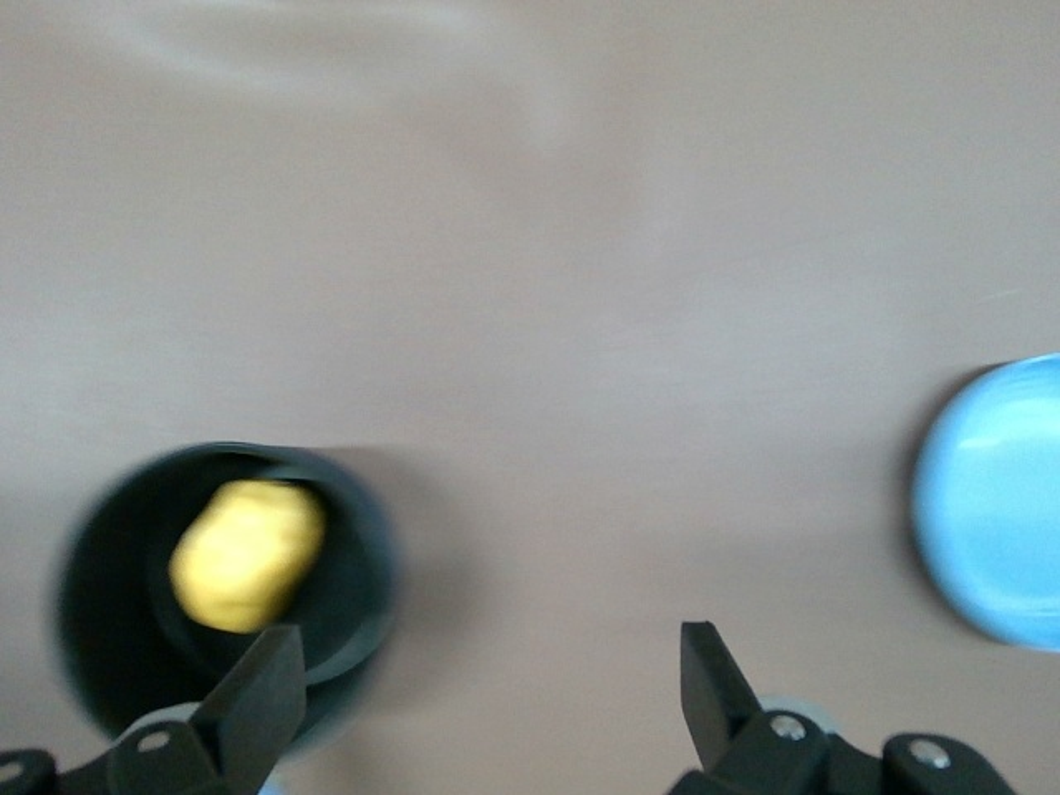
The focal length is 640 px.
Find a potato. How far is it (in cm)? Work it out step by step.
Pixel: (240, 562)
Opposite edges: (202, 623), (287, 485)
Apparent size = sqrt((287 - 202)^2 + (623 - 485)^2) = 162 px
Actual size: about 8.8 cm
Depth = focal length * actual size / apparent size = 640 * 8.8 / 162 = 34.8 cm
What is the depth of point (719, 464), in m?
0.436
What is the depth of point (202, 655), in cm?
37.9
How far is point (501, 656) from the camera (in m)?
0.419
